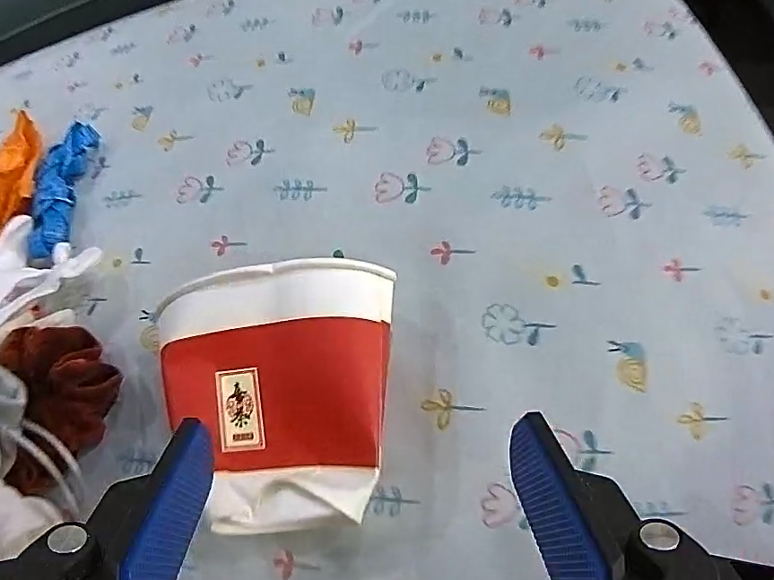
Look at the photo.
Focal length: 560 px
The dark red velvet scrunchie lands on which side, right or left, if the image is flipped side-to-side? right
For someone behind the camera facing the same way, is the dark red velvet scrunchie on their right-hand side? no
